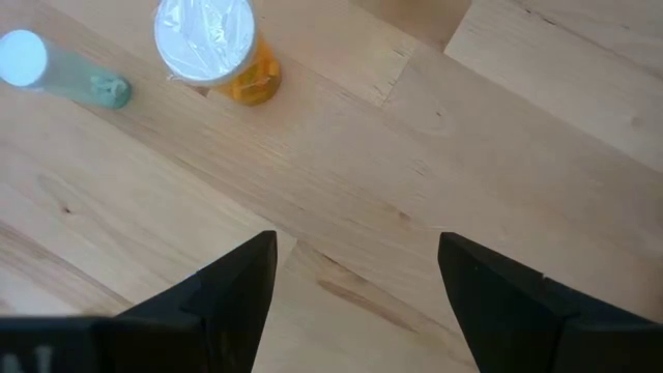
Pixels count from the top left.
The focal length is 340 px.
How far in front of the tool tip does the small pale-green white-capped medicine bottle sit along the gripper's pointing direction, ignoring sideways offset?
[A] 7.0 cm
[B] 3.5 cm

A

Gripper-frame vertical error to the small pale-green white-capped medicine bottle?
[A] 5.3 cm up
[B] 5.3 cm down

A

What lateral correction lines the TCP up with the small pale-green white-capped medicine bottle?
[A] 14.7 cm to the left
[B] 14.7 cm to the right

A

